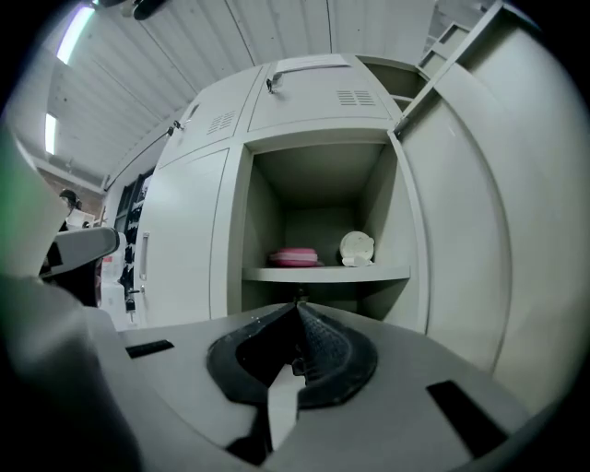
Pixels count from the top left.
Is the shelf located at 323,274 less than 46 centimetres away from where the picture was taken? Yes or no? Yes
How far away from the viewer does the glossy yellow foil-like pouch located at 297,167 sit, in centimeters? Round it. No glossy yellow foil-like pouch visible
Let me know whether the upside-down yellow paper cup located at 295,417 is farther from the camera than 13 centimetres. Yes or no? Not in this picture
